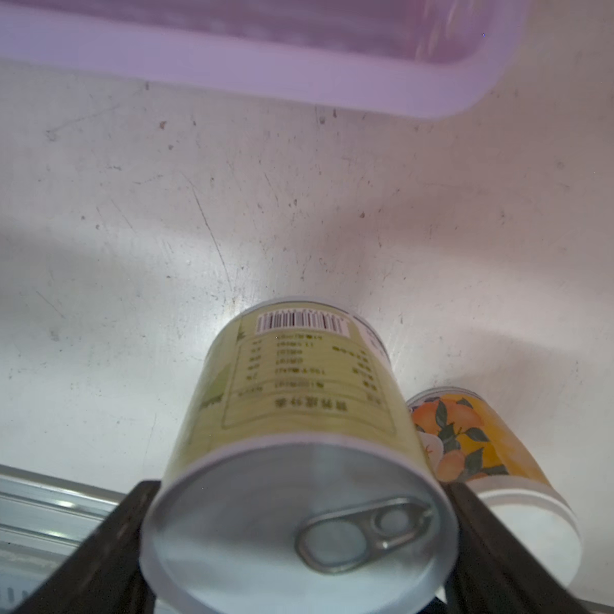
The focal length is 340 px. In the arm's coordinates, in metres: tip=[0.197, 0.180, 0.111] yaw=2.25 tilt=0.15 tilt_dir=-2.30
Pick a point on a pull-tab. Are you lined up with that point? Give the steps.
Pull-tab: at (343, 540)
Where the gripper would land: (312, 502)
Error right in the image: about 0.006 m
Error up in the image: about 0.013 m (measured in the arm's xy plane; from this camera angle, the point appears below the landing spot)
Image right, in the arm's axes = (cos(yaw), sin(yaw)) = (cos(2.25), sin(2.25)) = (-0.628, 0.778)
Image up, in the arm's axes = (-sin(yaw), cos(yaw)) = (-0.778, -0.628)
Move = error right * image right + error up * image up = 0.006 * (-0.628, 0.778) + 0.013 * (-0.778, -0.628) = (-0.014, -0.003) m
Goal = tip + move = (0.197, 0.180) + (-0.014, -0.003) = (0.183, 0.177) m
Length of the move = sqrt((-0.014)^2 + (-0.003)^2) = 0.014 m
Lined up (within 0.02 m)? 0.014 < 0.02, so yes
